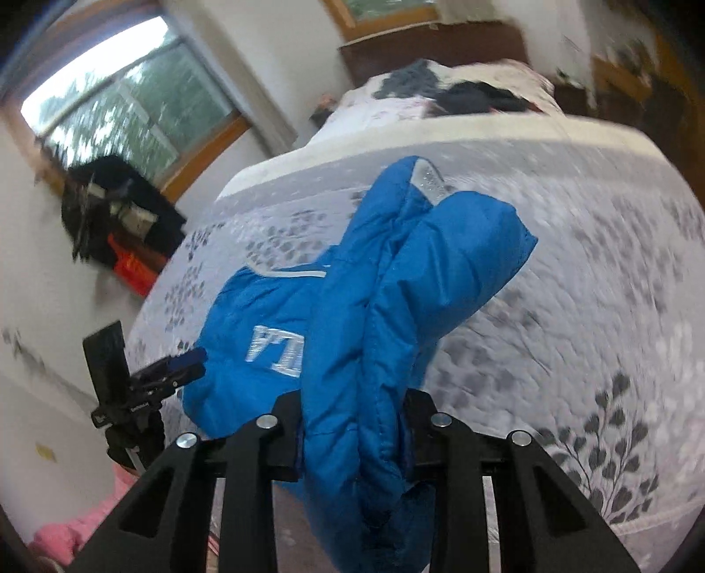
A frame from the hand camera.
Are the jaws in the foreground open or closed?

Partly open, around bunched fabric

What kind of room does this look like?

It looks like a bedroom, with a bed at the back near the windows.

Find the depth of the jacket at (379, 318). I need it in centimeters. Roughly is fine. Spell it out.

Ten centimetres

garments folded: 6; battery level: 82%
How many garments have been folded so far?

So far, 6 garments have been folded.

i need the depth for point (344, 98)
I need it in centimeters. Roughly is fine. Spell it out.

Two hundred three centimetres

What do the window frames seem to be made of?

Wood

